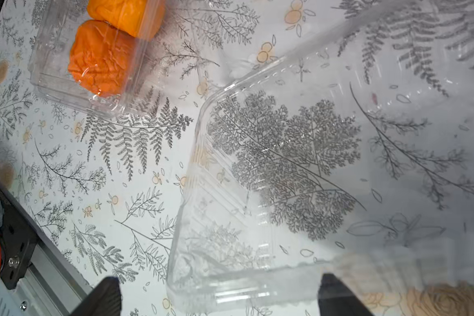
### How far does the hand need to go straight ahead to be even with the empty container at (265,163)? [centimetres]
About 12 centimeters.

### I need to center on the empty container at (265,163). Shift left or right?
Right.

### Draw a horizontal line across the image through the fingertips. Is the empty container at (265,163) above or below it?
Above.

